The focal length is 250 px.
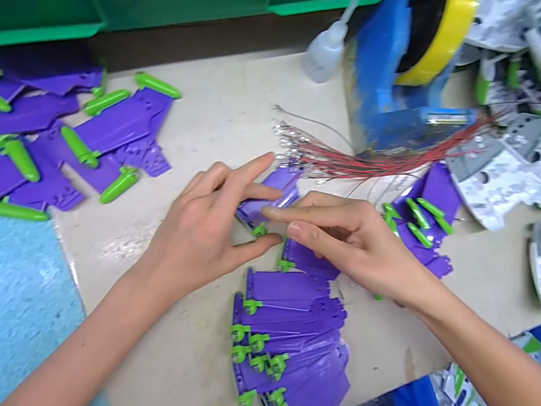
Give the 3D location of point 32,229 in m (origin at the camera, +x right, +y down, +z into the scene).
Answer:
(-0.219, 0.024, 0.227)

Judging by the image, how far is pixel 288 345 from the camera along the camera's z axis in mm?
234

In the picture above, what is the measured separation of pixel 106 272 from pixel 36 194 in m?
0.092

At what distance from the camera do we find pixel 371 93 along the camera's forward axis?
25.3cm

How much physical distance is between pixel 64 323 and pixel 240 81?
11.50 inches

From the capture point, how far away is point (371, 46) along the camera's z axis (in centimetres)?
24.8

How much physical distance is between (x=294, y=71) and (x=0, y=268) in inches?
13.56

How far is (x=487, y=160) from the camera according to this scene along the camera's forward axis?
30.2cm

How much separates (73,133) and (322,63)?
0.823 ft

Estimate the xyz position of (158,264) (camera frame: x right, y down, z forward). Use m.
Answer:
(-0.094, 0.052, 0.208)

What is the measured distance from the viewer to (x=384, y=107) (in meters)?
0.245

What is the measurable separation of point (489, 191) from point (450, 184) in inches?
2.33

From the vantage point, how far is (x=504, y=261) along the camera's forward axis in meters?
0.311

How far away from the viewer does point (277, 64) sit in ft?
0.919

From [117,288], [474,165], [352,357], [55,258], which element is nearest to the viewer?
[117,288]

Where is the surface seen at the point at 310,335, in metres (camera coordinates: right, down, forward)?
(0.039, 0.127, 0.238)

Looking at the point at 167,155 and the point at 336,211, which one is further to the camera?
the point at 167,155

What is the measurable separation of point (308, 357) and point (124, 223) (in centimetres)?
22.3

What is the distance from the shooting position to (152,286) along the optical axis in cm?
20.4

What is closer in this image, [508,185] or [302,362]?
[302,362]

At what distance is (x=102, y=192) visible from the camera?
0.773ft

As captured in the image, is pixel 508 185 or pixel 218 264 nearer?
pixel 218 264

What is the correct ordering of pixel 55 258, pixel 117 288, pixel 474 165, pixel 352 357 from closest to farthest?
1. pixel 117 288
2. pixel 55 258
3. pixel 352 357
4. pixel 474 165
